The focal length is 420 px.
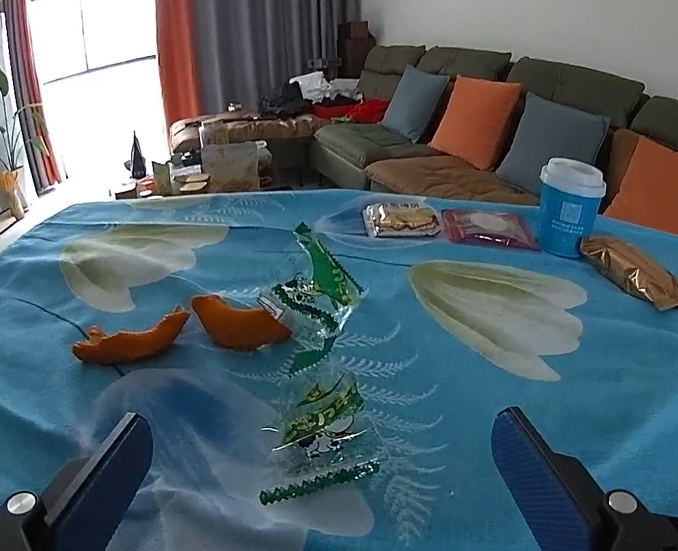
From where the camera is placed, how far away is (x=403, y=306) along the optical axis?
0.889 feet

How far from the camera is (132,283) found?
0.294 meters

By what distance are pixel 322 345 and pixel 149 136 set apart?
4.057 m

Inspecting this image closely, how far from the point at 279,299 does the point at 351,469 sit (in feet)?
0.308

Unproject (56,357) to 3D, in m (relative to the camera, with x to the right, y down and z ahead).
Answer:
(-0.179, 0.050, 0.219)

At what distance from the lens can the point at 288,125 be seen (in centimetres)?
238.5

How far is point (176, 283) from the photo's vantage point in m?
0.292

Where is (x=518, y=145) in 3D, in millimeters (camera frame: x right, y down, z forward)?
(711, -519, 1501)

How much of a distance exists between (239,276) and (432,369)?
0.521 ft

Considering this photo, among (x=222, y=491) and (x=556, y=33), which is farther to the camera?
(x=556, y=33)

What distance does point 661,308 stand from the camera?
25.0 cm

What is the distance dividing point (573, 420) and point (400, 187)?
55.63 inches

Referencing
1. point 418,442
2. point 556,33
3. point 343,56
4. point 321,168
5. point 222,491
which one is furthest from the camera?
point 343,56

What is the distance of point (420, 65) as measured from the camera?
2.326m

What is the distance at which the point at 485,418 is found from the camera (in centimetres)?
18.9

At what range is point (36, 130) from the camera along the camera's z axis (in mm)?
2780

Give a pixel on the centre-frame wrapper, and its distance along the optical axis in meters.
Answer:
(321, 432), 0.167 meters

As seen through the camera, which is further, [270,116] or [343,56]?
[343,56]
